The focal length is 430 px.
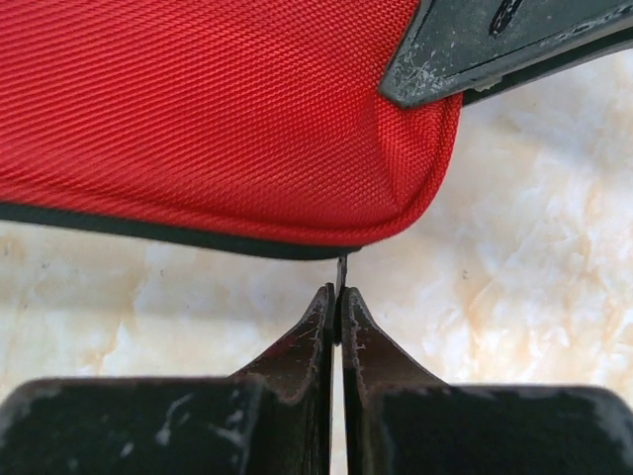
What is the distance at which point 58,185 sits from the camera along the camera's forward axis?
0.394ft

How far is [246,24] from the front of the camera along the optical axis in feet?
0.40

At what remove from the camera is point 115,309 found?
0.679 ft

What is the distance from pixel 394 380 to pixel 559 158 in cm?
24.4

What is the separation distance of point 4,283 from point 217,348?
9.6 cm

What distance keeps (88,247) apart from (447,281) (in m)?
0.19

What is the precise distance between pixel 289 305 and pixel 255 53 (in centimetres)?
13.8

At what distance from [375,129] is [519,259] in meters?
0.18

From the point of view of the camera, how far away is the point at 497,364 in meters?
0.28

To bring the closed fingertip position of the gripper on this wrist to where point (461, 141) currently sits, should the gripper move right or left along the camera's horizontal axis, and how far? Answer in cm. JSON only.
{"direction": "right", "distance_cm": 7.5}

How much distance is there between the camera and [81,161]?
0.12 metres

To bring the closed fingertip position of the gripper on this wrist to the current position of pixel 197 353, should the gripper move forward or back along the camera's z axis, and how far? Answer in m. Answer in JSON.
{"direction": "forward", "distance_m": 0.073}

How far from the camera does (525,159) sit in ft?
0.83

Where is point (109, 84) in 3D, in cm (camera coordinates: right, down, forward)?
(-5.5, -4.1, 11.9)

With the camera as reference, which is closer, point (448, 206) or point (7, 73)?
point (7, 73)

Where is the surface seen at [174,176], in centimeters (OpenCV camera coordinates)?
(-4.0, -1.7, 12.4)

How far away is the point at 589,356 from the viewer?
30.2 cm

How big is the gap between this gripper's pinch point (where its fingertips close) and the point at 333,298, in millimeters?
16

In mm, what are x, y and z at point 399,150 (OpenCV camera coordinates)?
(27, -28, 136)

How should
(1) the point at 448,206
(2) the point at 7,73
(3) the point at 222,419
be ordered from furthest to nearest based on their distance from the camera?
(1) the point at 448,206
(2) the point at 7,73
(3) the point at 222,419

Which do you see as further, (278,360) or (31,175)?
(31,175)

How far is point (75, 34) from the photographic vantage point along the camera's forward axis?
116mm

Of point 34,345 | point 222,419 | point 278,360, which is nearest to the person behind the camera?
point 222,419

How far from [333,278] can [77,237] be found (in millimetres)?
123

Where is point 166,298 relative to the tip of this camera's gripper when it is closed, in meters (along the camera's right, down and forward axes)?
(-0.080, 0.008, 0.064)

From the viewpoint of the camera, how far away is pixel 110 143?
120 millimetres

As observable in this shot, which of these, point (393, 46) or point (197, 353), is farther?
point (197, 353)
